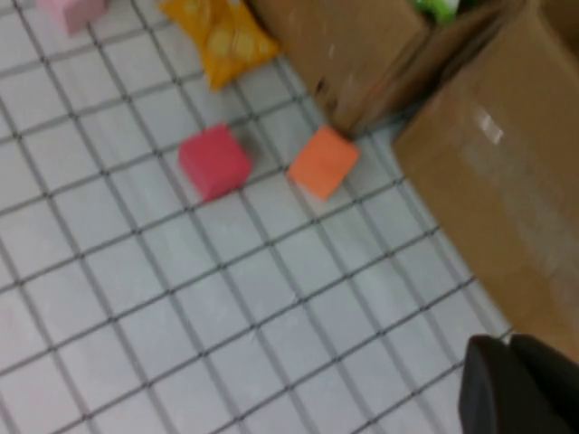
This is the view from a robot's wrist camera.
- distance camera point (223,289)
- It's roughly 15.1 inches from the lens.
- What's the camera depth reading for point (498,158)?
- Approximately 13.4 inches.
- Estimate how far from the lens point (99,235) is.
- I'd say 14.7 inches.
- depth from camera for point (441,381)
- Roughly 15.9 inches from the viewpoint.
- Determine the distance from point (317,419) to point (69,97).
- It comes to 11.2 inches.
- Depth estimate for point (109,122), please.
- Around 15.6 inches.
- depth of point (317,419)
- It's about 14.7 inches away.
